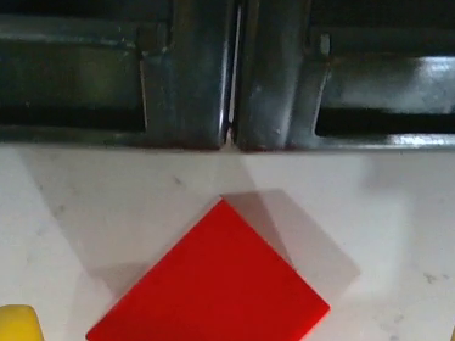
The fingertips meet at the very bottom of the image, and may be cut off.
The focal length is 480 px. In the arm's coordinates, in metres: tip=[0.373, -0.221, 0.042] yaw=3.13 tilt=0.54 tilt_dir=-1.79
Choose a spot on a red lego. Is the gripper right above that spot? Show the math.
Red lego: pixel (206, 334)
Spot straight below the gripper: (246, 334)
Gap right in the image ≈ -0.008 m
Gap up in the image ≈ 0.000 m
Image right, in the arm's axes = (cos(yaw), sin(yaw)) = (cos(3.13), sin(3.13)) = (-1.000, 0.012)
Image up, in the arm's axes = (-sin(yaw), cos(yaw)) = (-0.012, -1.000)
Move = gap right × image right + gap up × image up = -0.008 × (-1.000, 0.012) + 0.000 × (-0.012, -1.000) = (0.008, 0.000) m
Goal = tip + move = (0.373, -0.221) + (0.008, 0.000) = (0.381, -0.221) m
Length of the move = √(0.008² + 0.000²) = 0.008 m
Lined up (within 0.02 m)? 0.008 < 0.02, so yes
